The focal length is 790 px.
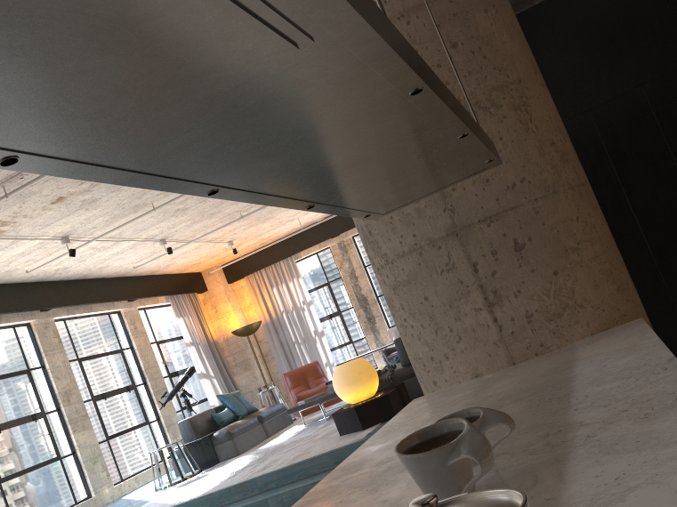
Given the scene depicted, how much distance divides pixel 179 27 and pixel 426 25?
2.65 meters

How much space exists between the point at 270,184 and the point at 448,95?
1.62 ft

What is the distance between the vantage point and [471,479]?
135 cm

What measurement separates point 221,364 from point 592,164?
1024cm

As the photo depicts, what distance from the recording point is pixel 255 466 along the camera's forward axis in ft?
26.2

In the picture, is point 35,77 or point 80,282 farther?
point 80,282

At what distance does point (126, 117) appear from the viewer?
110 centimetres

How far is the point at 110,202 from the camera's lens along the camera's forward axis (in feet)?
28.0

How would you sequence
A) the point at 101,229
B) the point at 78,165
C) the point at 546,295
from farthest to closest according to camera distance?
the point at 101,229
the point at 546,295
the point at 78,165

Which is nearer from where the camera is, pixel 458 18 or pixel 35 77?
pixel 35 77

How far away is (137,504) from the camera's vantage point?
29.1ft

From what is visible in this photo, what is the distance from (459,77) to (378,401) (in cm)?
473

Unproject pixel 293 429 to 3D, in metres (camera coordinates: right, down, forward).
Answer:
(-0.62, 2.41, 10.72)

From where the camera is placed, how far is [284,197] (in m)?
2.07

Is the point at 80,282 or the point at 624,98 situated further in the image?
the point at 80,282

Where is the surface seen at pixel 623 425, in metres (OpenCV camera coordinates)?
(0.54, 0.33, 1.51)

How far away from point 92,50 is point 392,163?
4.58 ft

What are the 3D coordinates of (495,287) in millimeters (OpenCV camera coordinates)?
(645, 142, 3284)

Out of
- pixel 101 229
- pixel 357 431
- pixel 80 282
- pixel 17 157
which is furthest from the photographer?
pixel 80 282

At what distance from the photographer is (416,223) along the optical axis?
11.2 ft

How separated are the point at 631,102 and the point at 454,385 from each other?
3.06m

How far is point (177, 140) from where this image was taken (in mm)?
1314

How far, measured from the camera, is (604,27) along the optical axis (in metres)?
5.58
